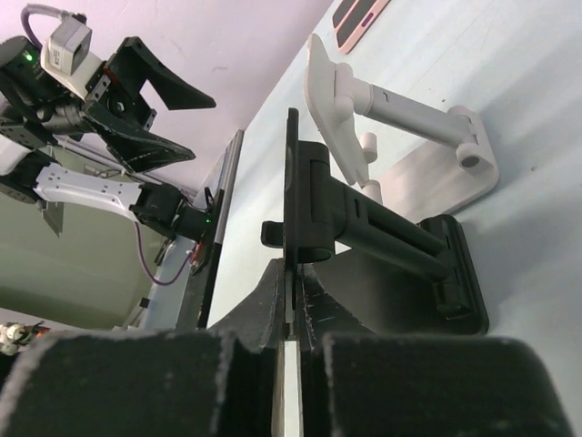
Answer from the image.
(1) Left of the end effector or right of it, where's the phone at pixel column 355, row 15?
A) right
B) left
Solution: A)
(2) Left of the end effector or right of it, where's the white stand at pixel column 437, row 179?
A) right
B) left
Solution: A)
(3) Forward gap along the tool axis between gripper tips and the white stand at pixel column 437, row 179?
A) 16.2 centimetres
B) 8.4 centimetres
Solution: B)
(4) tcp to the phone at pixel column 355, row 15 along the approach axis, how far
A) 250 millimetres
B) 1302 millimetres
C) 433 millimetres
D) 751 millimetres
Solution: C)
